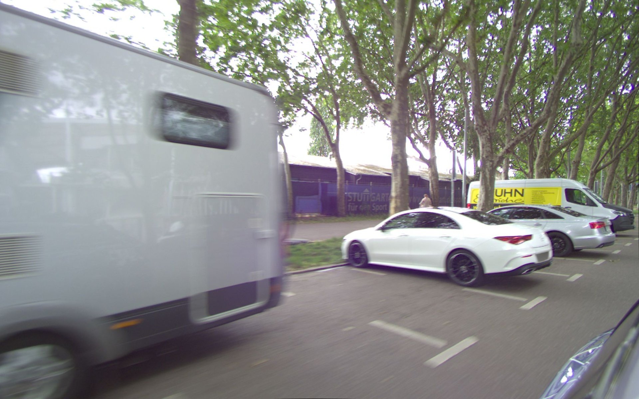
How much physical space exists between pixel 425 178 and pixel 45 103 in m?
34.9

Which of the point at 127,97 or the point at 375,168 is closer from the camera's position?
the point at 127,97

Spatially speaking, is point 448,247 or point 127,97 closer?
point 127,97

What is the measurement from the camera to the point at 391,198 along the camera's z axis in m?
11.5

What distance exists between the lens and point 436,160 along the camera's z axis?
25.9 meters

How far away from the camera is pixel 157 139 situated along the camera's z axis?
2.83 meters

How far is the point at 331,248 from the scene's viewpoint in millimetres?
9837

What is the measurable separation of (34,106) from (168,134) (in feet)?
3.07

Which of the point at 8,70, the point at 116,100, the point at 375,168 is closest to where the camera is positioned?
the point at 8,70

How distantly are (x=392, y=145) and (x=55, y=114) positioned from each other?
10236mm

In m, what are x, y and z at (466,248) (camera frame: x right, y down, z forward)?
(2.74, 0.91, 5.96)

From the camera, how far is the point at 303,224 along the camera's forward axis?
1550cm

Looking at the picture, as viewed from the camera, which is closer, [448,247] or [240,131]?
[240,131]

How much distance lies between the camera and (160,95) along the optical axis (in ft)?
9.16

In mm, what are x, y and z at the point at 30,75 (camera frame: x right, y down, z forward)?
(-1899, -768, 2199)

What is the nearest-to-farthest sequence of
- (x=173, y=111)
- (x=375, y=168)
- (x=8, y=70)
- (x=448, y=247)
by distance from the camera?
(x=8, y=70)
(x=173, y=111)
(x=448, y=247)
(x=375, y=168)

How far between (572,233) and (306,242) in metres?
7.34

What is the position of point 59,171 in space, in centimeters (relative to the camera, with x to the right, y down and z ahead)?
(-179, -16, 231)

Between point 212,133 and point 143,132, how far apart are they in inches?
27.2

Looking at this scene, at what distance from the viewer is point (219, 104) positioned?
325 centimetres

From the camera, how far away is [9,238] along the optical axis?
211 cm

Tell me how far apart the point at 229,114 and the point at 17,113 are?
65.8 inches

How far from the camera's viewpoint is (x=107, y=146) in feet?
8.37
